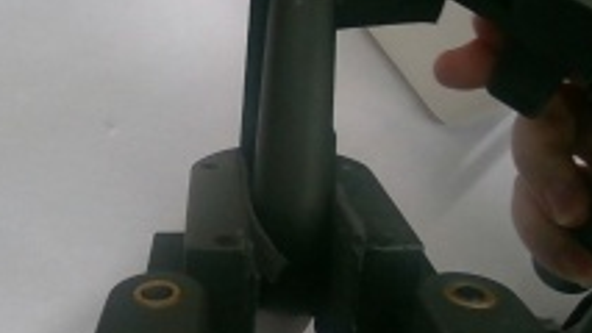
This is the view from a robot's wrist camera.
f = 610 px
What's the range from the camera to point (107,165)? Use cm. 25.9 cm.
Point (426,126) is further than point (104,56) by how much? Use cm. 9.0 cm.
How far is point (371,159) from me, looking through this camera? Use cm. 33.5 cm.
Camera distance of point (293,76)? Use cm. 9.6 cm.
What's the distance between point (70,276) and point (107,165)? Use cm. 5.2 cm.
Find the distance between point (70,276) and the camera. Use cm. 23.5 cm.
